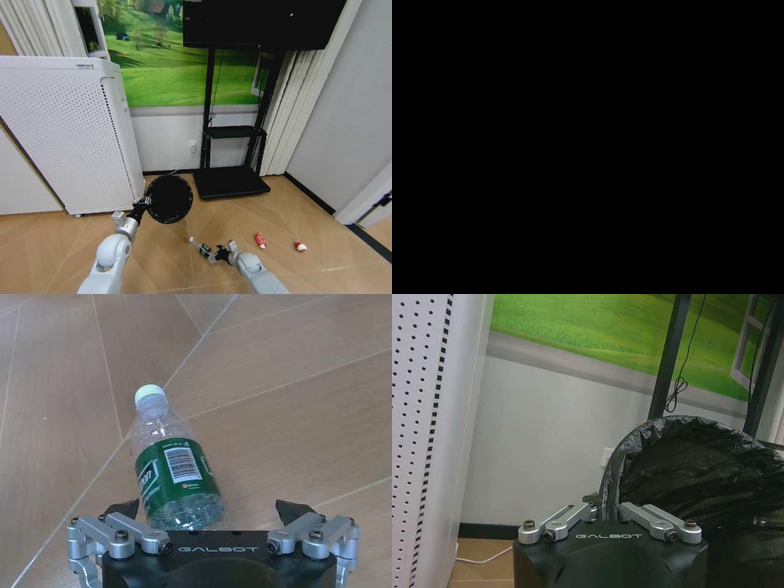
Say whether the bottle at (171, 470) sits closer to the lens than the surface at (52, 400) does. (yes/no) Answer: Yes
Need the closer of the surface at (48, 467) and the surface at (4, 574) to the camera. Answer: surface at (4, 574)
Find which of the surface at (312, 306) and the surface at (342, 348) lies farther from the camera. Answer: surface at (312, 306)
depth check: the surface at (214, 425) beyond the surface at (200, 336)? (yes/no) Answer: No
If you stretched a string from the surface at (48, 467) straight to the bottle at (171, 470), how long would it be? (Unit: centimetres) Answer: 16.4
